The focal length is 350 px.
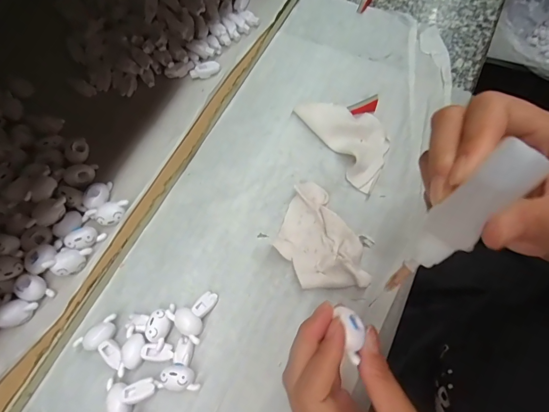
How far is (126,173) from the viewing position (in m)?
0.312

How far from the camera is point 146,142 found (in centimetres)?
32.4

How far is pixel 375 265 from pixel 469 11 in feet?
1.035

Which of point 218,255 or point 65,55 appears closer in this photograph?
point 218,255

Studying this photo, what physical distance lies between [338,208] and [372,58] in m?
0.177

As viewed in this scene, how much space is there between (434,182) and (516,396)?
0.193 metres

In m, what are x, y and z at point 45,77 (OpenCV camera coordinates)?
(-0.226, -0.127, 0.347)

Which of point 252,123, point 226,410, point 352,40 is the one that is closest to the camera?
point 226,410

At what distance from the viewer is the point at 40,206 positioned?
0.273 meters

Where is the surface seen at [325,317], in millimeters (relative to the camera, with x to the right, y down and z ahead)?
(27, 59, 188)

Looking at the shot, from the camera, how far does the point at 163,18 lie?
34.8cm

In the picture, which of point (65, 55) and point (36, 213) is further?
point (65, 55)

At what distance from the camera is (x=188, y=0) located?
0.351 meters

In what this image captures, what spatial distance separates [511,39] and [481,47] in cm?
41.9

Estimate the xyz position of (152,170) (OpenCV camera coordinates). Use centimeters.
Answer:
(-10.6, -3.1, 30.8)

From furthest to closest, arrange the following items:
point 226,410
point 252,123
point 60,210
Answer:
point 252,123 → point 60,210 → point 226,410

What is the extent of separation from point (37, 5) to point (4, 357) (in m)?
0.352

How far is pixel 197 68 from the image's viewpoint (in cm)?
33.8

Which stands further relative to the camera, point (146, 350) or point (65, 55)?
point (65, 55)

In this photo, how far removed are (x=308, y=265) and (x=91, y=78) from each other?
277 millimetres

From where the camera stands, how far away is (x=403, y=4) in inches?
15.67

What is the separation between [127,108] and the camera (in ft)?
1.115

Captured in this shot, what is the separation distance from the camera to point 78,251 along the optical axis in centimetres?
27.5
